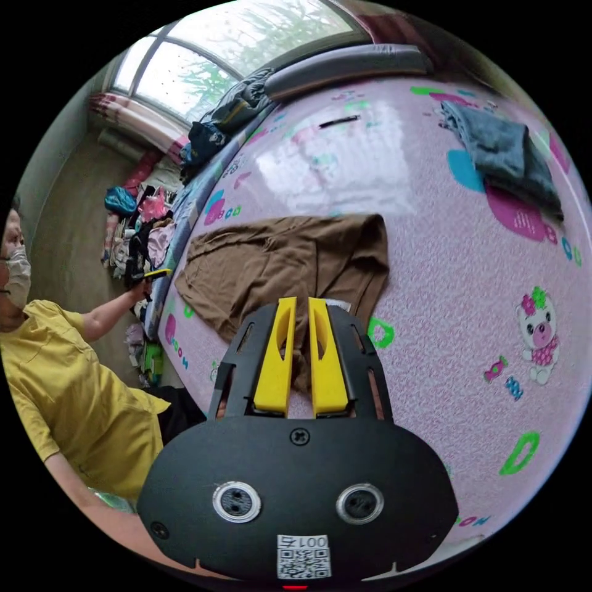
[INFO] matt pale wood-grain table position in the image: matt pale wood-grain table not visible
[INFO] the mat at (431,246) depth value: 20.7 centimetres
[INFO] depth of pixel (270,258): 32.7 centimetres
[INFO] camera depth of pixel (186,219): 69.9 centimetres
